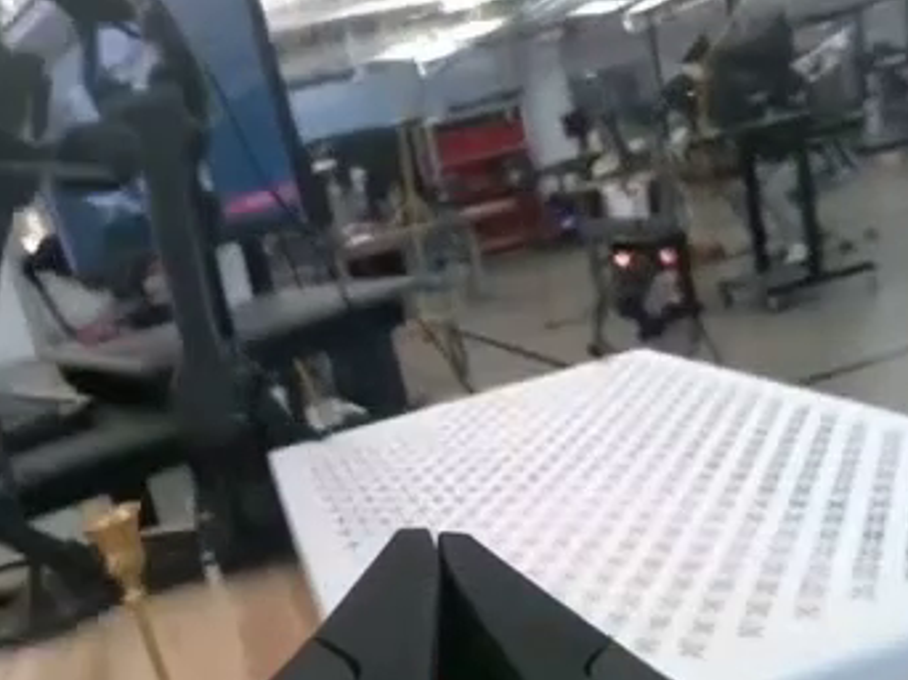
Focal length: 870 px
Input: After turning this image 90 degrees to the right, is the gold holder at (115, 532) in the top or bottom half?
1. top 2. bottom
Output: 1.
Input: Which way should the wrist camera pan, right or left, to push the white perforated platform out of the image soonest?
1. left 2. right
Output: 1.
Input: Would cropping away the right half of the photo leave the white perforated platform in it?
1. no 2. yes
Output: 1.
